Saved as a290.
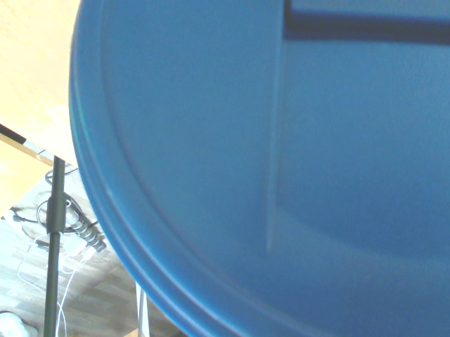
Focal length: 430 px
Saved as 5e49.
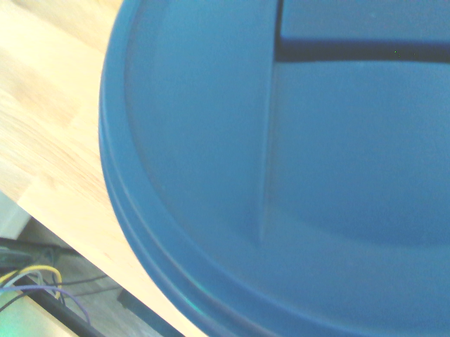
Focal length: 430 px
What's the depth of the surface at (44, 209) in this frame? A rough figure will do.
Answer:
about 47 cm
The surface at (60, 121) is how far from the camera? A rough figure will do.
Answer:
about 49 cm
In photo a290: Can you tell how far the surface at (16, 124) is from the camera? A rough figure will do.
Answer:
about 37 cm
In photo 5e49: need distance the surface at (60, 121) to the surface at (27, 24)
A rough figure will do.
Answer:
about 14 cm
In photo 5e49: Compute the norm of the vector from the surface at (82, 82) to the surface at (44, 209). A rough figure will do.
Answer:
about 15 cm
